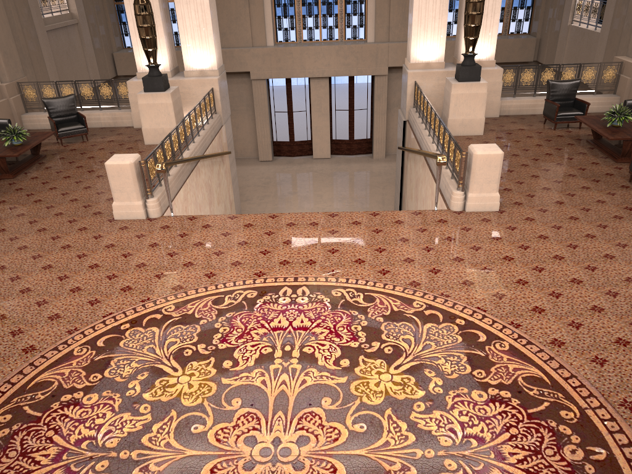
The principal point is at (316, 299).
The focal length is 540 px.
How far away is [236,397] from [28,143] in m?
7.60

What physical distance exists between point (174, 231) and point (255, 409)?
3683mm

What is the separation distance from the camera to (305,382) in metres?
4.55

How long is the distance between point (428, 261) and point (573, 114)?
6390 mm

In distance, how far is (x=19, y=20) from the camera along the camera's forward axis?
488 inches

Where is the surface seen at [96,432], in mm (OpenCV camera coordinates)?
(-1674, 1014, 4148)

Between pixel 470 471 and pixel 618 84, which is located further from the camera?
pixel 618 84

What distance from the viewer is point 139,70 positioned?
11.6 metres

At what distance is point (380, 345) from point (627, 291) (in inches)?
107

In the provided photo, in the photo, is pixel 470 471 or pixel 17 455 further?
pixel 17 455

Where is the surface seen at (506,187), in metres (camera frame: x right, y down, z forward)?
(2.84, -1.66, 8.12)

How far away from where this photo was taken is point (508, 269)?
603 centimetres

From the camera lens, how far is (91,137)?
1137 cm

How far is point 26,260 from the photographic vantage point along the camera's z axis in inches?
262

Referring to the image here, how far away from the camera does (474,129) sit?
10.5 m

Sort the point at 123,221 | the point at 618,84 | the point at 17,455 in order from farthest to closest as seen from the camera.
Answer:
the point at 618,84
the point at 123,221
the point at 17,455

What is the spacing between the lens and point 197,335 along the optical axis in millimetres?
5187

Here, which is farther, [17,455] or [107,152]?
[107,152]

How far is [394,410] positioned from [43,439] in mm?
2680

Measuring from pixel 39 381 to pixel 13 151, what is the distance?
20.0 feet

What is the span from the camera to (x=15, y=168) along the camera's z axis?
31.3 feet

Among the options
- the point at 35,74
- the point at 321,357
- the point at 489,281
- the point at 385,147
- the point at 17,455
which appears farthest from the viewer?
the point at 385,147

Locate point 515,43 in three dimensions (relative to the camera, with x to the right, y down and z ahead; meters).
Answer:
(6.19, -7.96, 16.92)
